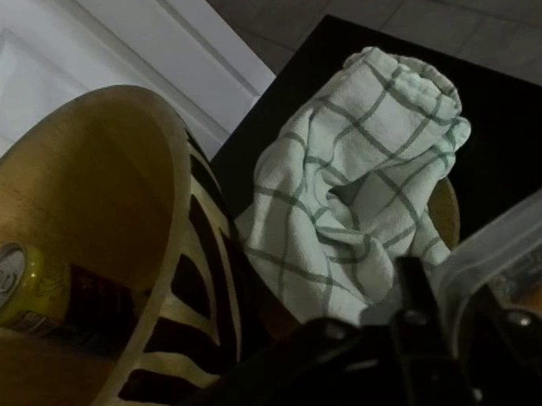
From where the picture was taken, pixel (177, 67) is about 140 centimeters away.
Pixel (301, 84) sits 57 centimeters from the camera.
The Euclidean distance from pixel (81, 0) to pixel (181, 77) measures 28 centimeters.
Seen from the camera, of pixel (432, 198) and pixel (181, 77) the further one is pixel (181, 77).
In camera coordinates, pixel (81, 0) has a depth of 122 centimeters.
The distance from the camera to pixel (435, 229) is 37 centimeters.
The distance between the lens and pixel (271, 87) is 60 centimeters.
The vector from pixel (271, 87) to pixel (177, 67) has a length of 85 centimeters.
